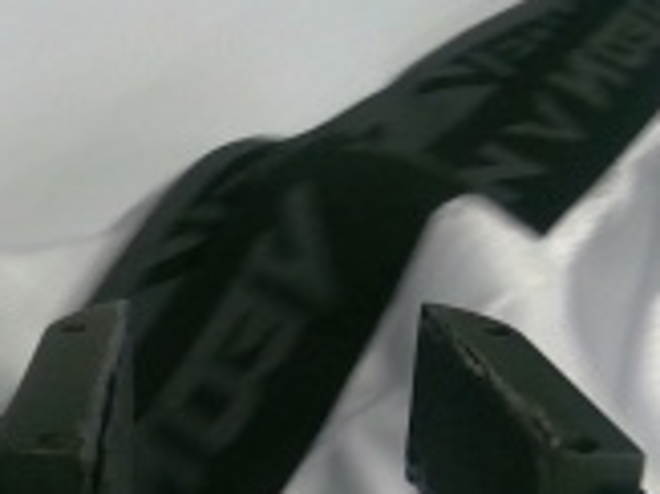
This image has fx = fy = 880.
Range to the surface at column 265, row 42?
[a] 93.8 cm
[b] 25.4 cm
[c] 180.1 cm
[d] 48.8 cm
[b]

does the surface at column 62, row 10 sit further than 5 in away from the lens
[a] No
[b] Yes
[b]

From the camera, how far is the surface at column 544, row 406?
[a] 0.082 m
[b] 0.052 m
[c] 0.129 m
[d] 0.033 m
[a]

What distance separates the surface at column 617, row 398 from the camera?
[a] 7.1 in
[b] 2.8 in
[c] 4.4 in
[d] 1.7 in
[a]

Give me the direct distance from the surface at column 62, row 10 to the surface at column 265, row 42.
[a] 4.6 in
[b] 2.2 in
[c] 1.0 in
[b]

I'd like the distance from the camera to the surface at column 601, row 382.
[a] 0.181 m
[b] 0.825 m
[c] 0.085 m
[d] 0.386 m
[a]

